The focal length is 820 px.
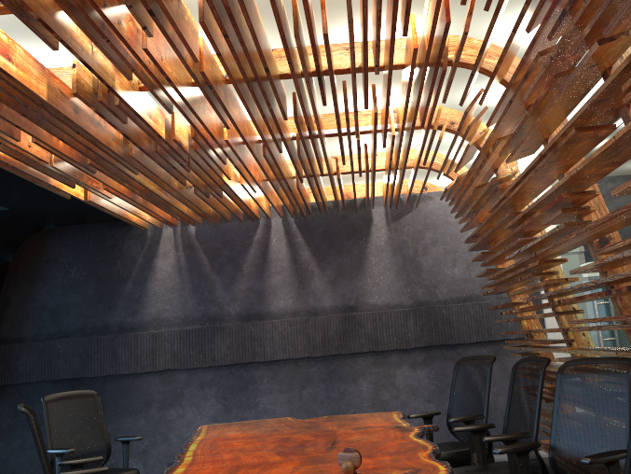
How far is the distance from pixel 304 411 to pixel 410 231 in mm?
2377

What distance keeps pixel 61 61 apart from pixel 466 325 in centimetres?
572

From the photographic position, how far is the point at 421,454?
457 cm

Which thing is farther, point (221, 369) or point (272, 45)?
point (221, 369)

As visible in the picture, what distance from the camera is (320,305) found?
9882mm

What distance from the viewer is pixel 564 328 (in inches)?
223

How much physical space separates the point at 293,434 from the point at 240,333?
370cm

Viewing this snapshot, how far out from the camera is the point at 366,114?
6743 millimetres

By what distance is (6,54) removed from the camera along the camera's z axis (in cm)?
423

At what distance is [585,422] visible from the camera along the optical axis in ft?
14.8

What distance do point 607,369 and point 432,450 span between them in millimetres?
1046

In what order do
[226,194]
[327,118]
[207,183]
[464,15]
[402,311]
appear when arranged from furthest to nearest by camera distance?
[402,311] > [226,194] > [207,183] > [327,118] > [464,15]

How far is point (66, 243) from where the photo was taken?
33.4 feet

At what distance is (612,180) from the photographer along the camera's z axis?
7.34 metres

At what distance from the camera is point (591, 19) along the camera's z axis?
3320 mm

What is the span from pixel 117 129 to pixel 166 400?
5113mm

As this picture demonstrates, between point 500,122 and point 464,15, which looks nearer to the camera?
point 500,122

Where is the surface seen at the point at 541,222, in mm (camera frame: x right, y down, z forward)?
(1421, -87, 5115)

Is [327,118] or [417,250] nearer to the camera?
[327,118]

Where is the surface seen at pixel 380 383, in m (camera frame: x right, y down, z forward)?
(0.76, 1.66, 9.74)

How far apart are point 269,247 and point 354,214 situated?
3.59ft

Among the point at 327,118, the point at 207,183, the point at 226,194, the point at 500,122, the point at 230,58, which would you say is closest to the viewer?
the point at 230,58

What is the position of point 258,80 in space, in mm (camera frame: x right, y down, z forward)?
(-330, -893, 4650)
